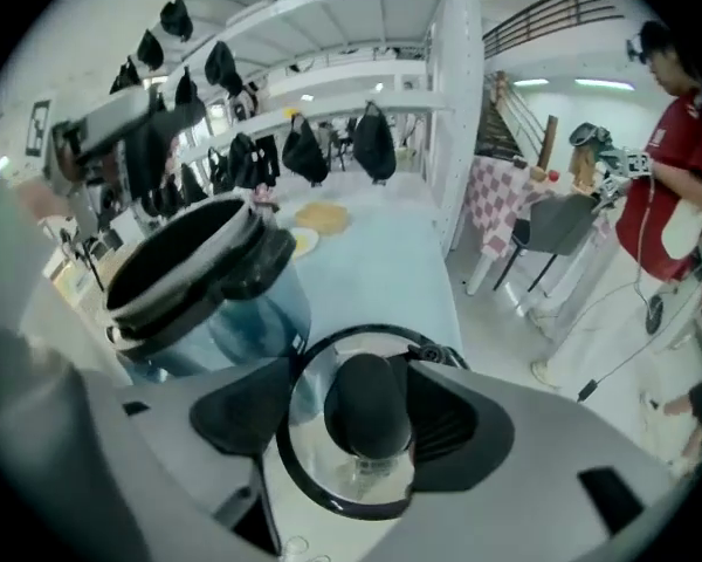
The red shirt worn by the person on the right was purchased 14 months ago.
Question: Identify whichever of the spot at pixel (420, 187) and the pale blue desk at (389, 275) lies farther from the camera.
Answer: the spot at pixel (420, 187)

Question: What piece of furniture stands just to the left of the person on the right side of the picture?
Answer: A grey chair

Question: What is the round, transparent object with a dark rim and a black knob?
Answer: A glass lid

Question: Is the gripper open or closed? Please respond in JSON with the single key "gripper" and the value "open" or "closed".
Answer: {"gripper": "closed"}

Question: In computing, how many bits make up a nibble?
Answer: Four bits

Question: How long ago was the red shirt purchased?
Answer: 14 months ago

